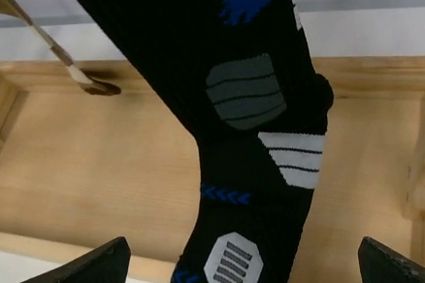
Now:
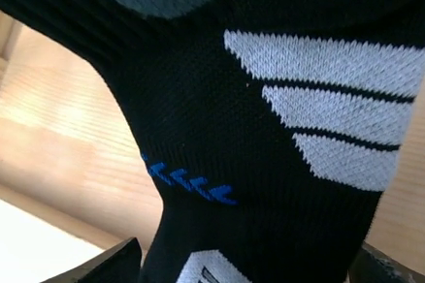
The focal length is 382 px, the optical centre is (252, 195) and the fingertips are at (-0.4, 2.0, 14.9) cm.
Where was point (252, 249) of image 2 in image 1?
[257, 226]
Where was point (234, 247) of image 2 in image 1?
[246, 227]
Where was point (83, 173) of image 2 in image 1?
[88, 221]
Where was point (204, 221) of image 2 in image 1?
[229, 216]
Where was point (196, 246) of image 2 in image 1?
[222, 232]
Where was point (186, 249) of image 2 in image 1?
[216, 235]
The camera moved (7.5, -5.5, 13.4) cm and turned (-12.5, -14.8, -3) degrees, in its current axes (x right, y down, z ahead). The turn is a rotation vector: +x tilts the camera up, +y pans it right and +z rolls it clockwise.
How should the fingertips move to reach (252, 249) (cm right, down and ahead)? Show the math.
In image 1: (257, 226)
Lens distortion: small
Corrected for the turn = (257, 226) rotated by (12.5, 14.8, 3) degrees = (360, 144)
Shift in x = 360 − 252 = 108 px
Pixels from centre = 360 − 252 = 108 px
Depth = (focal length × move right − pixels from centre × move ahead) ÷ shift = (382 × 7.5 − 108 × 13.4) ÷ 108 = (2865 − 1447.2) ÷ 108 = 1417.8 ÷ 108 = 13.1 cm
Right of the camera = (x − centre x) × depth ÷ focal length = (252 − 252) × 13.1 ÷ 382 = 0.0 cm
Down from the camera = (y − centre y) × depth ÷ focal length = (249 − 195) × 13.1 ÷ 382 = 1.9 cm
From the fingertips = (right, down, depth) − fingertips = (0.0, 1.9, 13.1) − (-0.4, 2.0, 14.9) = (0.4, -0.1, -1.8) cm
Between the fingers? maybe
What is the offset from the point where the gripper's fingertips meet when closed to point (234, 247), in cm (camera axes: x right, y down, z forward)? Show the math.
In image 1: (246, 227)
Lens distortion: small
Corrected for the turn = (246, 227) rotated by (12.5, 14.8, 3) degrees = (348, 145)
Shift in x = 348 − 234 = 114 px
Pixels from centre = 348 − 252 = 96 px
Depth = (focal length × move right − pixels from centre × move ahead) ÷ shift = (382 × 7.5 − 96 × 13.4) ÷ 114 = (2865 − 1286.4) ÷ 114 = 1578.6 ÷ 114 = 13.8 cm
Right of the camera = (x − centre x) × depth ÷ focal length = (234 − 252) × 13.8 ÷ 382 = -0.7 cm
Down from the camera = (y − centre y) × depth ÷ focal length = (247 − 195) × 13.8 ÷ 382 = 1.9 cm
From the fingertips = (right, down, depth) − fingertips = (-0.7, 1.9, 13.8) − (-0.4, 2.0, 14.9) = (-0.3, -0.1, -1.1) cm
Between the fingers? yes
